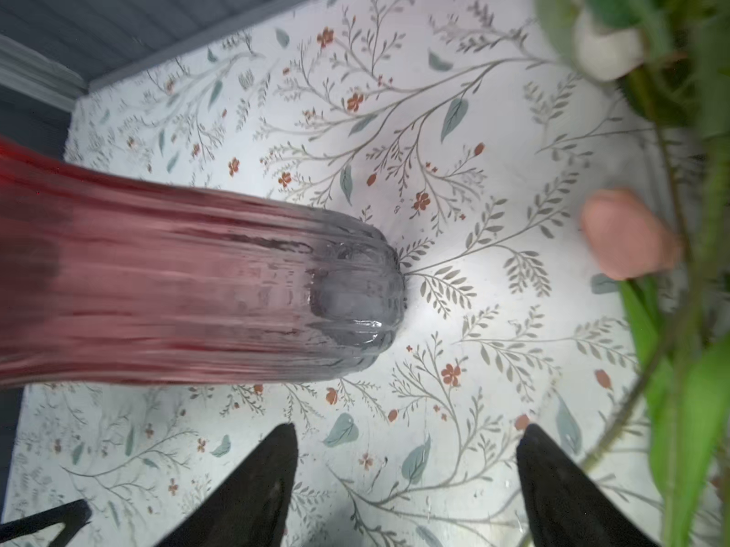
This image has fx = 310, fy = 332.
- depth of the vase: 108 millimeters
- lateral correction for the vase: left
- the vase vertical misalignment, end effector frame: 42 millimeters up
